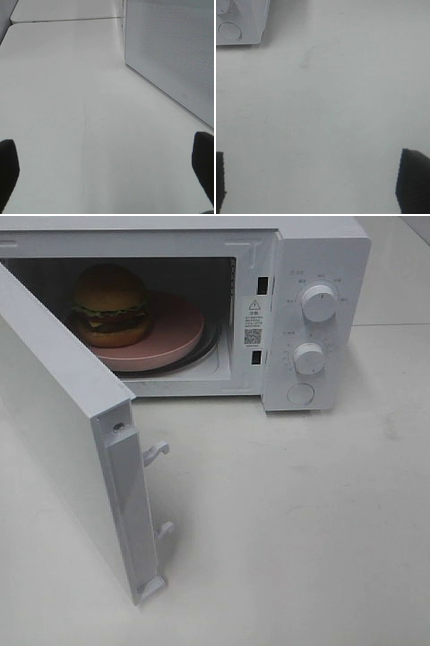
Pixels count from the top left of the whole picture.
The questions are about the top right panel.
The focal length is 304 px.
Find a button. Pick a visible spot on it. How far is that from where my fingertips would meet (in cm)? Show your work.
Where the fingertips would meet: at (311, 172), depth ≈ 12.0 cm
Button: at (229, 32), depth ≈ 50.2 cm
Ahead = object depth - fingertip depth = 50.2 - 12.0 = 38.2 cm
Right of the fingertips ≈ -13.4 cm
Down from the fingertips ≈ -13.2 cm
Straight-line distance = √(ahead² + right² + down²) = √(38.2² + (-13.4)² + (-13.2)²) = 42.6 cm
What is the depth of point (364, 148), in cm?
39.5
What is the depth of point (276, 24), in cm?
58.3
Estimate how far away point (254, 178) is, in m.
0.378
